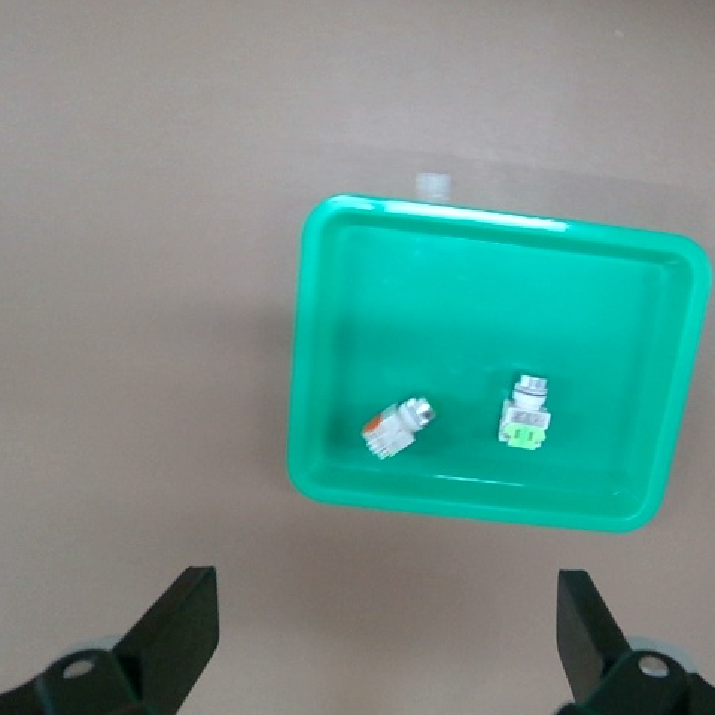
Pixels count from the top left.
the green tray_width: 32.8 cm.
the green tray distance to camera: 49.2 cm.
